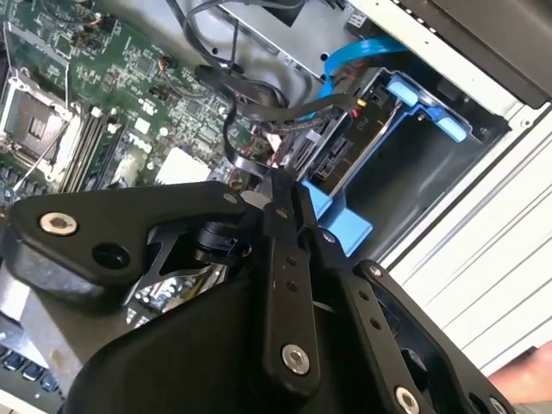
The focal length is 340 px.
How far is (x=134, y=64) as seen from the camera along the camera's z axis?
0.320 meters

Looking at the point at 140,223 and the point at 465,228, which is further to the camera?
the point at 465,228

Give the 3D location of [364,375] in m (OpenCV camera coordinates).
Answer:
(0.019, 0.036, 0.071)

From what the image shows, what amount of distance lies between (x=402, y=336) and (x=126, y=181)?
33.7cm

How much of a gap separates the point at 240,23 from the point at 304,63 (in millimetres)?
116

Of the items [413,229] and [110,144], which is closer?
[413,229]

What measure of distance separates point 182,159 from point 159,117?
0.151 ft

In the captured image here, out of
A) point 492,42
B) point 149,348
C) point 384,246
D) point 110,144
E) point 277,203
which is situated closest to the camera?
point 149,348

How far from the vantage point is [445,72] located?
6.07 inches

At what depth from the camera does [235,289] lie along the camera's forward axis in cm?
8.5

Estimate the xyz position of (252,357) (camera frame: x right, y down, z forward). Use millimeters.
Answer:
(-4, 30, 67)

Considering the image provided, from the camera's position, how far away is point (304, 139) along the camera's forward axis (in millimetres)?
249

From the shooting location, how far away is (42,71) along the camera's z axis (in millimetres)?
334

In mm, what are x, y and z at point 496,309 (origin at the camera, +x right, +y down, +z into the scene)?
(250, 117, 381)

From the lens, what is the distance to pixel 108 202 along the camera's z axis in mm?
82

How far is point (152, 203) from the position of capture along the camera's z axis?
0.294 feet

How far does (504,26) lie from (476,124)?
4.6 centimetres

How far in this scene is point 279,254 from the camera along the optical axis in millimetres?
93

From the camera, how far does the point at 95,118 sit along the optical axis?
0.332 metres

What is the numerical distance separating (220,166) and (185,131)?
0.048m

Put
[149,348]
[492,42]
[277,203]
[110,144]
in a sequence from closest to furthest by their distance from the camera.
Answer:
1. [149,348]
2. [277,203]
3. [492,42]
4. [110,144]

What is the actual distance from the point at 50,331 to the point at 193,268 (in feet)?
0.148

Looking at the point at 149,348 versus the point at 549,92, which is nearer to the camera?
the point at 149,348
